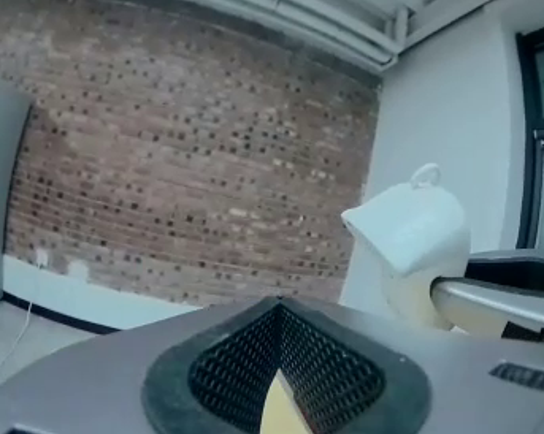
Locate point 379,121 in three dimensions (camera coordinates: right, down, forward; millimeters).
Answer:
(897, -773, 1763)

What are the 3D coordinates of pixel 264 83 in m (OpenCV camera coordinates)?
(-0.057, -0.927, 1.491)

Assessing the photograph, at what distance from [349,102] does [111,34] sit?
6.018ft

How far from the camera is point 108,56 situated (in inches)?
45.94

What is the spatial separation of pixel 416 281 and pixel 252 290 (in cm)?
162.8

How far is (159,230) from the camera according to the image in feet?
4.753

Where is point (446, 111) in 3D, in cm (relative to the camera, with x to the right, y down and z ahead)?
(105.6, -60.0, 115.2)

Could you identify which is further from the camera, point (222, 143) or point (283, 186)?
point (283, 186)

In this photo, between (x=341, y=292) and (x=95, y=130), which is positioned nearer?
(x=95, y=130)

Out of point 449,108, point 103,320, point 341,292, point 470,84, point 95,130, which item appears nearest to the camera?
point 470,84

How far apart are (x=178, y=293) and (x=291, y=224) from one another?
2.961 ft

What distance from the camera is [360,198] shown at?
6.030 feet

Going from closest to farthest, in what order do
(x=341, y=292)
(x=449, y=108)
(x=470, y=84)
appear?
1. (x=470, y=84)
2. (x=449, y=108)
3. (x=341, y=292)

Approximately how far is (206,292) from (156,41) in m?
1.735

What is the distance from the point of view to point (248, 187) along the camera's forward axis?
1.572m

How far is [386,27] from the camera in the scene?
142.2 cm

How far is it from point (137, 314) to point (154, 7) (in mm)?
2140

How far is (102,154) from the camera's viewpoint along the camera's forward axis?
4.185 ft

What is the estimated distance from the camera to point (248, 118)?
1501 millimetres

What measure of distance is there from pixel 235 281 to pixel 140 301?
65.5 centimetres

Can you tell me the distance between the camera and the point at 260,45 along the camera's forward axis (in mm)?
1439

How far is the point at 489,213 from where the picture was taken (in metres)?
0.888
